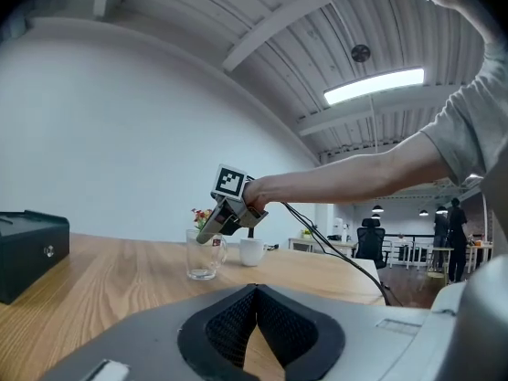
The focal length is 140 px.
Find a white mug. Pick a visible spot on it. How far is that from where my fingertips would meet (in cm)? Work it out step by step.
Where the fingertips would meet: at (258, 274), depth ≈ 11.0 cm
White mug: at (250, 251), depth ≈ 39.7 cm
Ahead = object depth - fingertip depth = 39.7 - 11.0 = 28.7 cm
Right of the fingertips ≈ -0.3 cm
Down from the fingertips ≈ 6.8 cm
Straight-line distance = √(ahead² + right² + down²) = √(28.7² + (-0.3)² + 6.8²) = 29.5 cm
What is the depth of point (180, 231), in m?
1.121
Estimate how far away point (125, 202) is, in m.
0.832
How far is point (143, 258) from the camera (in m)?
0.318
